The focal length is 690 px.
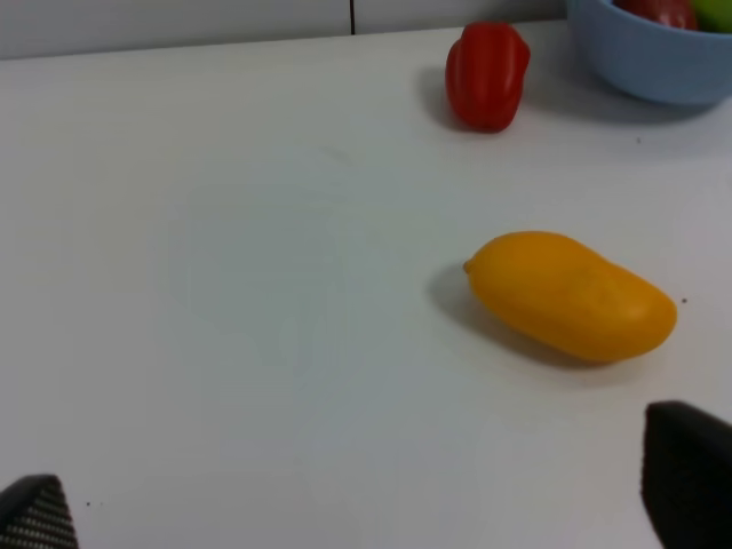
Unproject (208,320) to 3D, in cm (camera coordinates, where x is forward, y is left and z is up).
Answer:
(43.4, 10.2, -2.6)

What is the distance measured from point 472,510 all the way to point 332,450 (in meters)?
0.080

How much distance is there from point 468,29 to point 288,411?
34.8 centimetres

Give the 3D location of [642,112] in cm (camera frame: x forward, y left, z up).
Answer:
(58.8, -22.7, 14.0)

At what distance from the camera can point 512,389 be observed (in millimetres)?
402

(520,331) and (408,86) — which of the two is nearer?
(520,331)

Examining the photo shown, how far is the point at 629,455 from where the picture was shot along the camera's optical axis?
37.3 cm

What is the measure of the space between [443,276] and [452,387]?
0.286 feet

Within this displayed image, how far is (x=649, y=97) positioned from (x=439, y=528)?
1.251 ft

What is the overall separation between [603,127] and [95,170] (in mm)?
403

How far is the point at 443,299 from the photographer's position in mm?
447

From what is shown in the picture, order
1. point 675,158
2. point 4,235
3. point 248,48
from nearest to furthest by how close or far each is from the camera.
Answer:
point 4,235, point 675,158, point 248,48

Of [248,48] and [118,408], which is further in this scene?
[248,48]

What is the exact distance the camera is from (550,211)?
50.5 cm

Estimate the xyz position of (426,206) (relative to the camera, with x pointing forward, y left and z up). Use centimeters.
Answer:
(50.7, -3.9, 5.3)

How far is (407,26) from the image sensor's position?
2.261 feet

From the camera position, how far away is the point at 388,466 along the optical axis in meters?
0.369

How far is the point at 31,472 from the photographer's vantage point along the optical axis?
36.5 centimetres

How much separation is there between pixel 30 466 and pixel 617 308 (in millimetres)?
318

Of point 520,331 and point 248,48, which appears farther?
point 248,48

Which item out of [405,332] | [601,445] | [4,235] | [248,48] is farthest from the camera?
[248,48]

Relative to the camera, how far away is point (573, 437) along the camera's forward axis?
38.2cm

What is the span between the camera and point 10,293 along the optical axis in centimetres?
44.7
